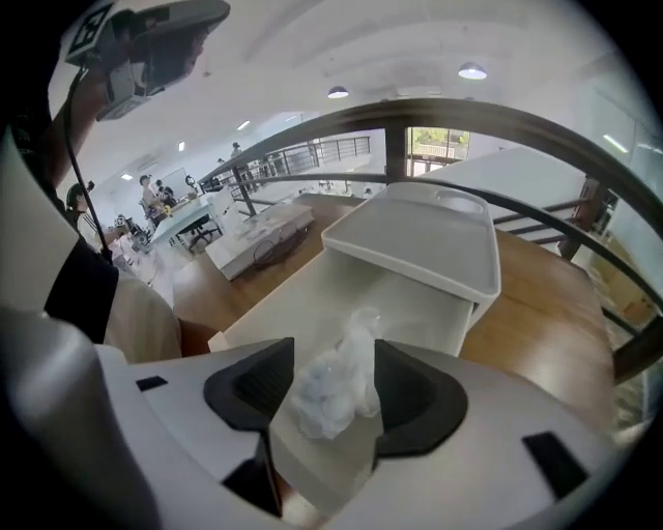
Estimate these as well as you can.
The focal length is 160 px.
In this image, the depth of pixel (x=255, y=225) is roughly 40.2 centimeters.
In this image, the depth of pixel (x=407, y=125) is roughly 33.3 centimeters.
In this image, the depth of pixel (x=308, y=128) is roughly 51.8 centimeters.
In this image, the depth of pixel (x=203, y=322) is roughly 23.0 centimeters.
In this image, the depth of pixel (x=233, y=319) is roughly 22.9 centimeters.
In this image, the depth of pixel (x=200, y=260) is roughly 40.9 centimeters.
